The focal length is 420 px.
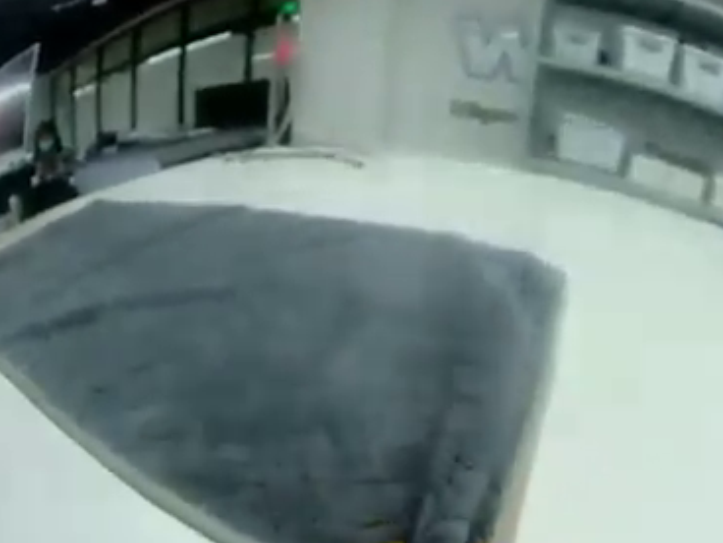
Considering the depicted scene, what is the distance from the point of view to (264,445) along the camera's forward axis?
0.149m

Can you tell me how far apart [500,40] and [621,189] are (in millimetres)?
1260

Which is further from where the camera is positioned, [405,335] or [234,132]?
[234,132]

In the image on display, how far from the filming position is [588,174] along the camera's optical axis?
1.973 meters

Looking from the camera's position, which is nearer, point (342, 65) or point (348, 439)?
point (348, 439)

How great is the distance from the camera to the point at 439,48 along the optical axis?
2529 millimetres

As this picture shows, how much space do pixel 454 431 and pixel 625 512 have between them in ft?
0.250

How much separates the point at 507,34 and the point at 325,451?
9.415 feet

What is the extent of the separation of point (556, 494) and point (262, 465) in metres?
0.112

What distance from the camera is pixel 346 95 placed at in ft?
9.083

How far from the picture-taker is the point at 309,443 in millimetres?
151

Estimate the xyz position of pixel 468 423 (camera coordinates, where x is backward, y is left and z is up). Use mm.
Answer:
(-155, -43, -61)

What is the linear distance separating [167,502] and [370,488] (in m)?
0.075

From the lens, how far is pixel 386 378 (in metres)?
0.186

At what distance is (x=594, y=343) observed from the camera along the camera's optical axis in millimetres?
226

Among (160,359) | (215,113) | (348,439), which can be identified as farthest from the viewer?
(215,113)

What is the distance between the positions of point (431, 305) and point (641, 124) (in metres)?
2.652

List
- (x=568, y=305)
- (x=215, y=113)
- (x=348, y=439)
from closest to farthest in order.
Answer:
1. (x=348, y=439)
2. (x=568, y=305)
3. (x=215, y=113)

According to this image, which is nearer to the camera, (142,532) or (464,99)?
(142,532)

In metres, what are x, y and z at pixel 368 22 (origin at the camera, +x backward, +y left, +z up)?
(-2.538, 0.013, 1.747)

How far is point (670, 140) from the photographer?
6.574 ft

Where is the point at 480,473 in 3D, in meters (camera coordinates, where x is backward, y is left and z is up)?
(-0.131, -0.042, -0.071)

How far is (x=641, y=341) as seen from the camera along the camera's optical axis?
0.230m
